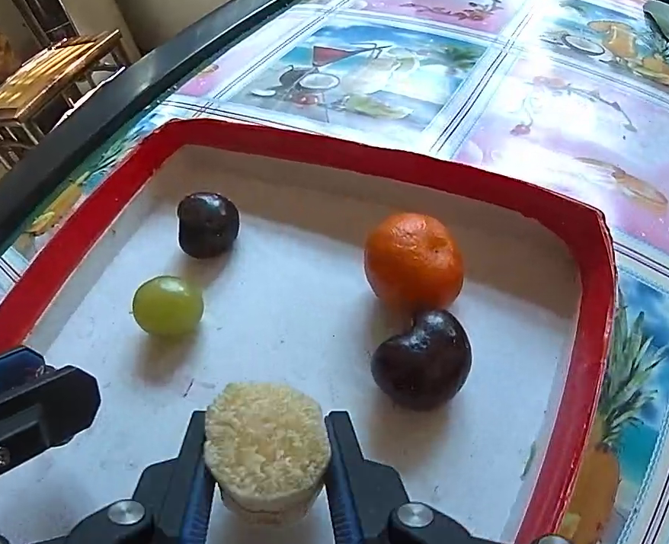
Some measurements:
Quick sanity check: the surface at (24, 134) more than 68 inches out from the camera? No
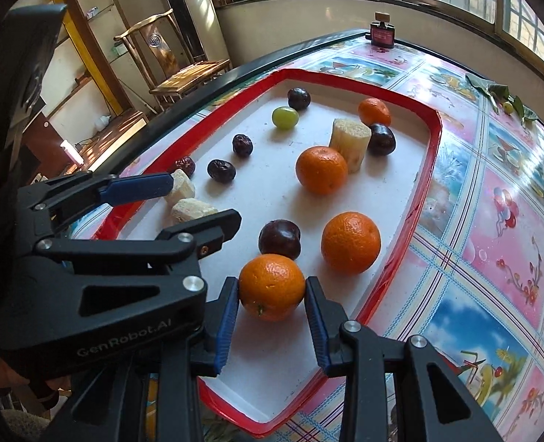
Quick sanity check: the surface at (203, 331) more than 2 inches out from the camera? Yes
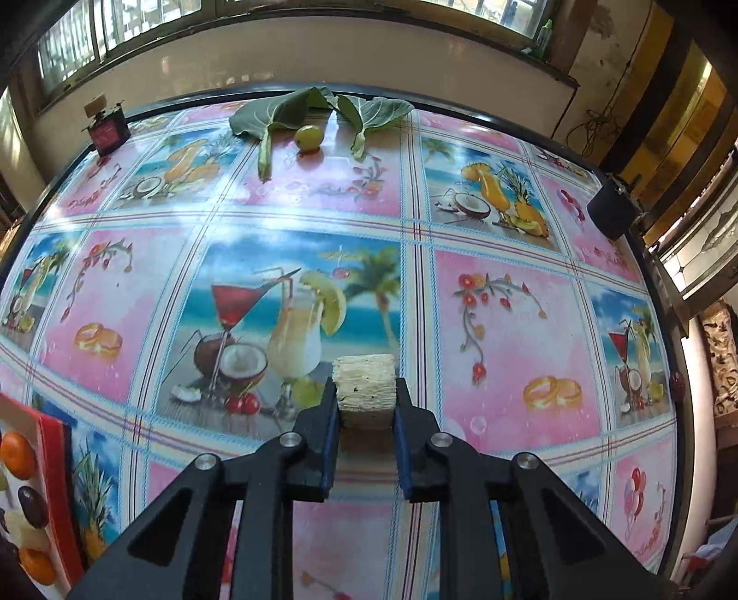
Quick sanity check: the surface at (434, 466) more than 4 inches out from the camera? No
